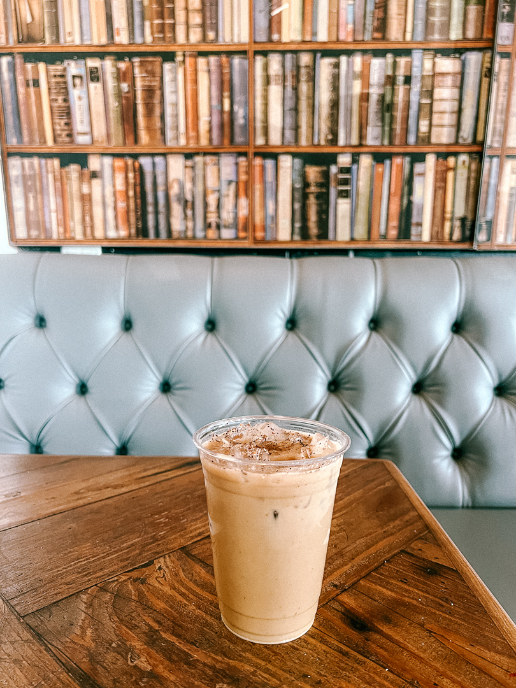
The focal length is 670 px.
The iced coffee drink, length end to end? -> About 13.5 cm
